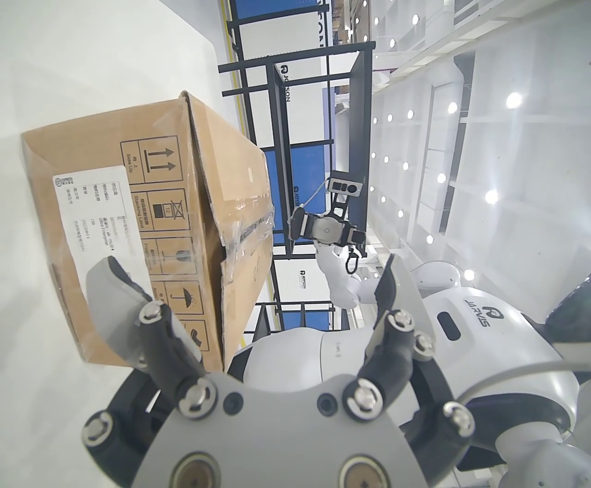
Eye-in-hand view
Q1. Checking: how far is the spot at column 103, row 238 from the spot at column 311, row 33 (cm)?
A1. 307.4

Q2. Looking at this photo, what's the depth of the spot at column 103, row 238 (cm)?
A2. 18.2

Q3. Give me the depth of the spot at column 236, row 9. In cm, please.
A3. 217.1

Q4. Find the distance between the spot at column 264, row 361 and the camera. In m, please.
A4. 0.531

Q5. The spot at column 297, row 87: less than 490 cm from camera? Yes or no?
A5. yes

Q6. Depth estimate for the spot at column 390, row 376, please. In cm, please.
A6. 6.1

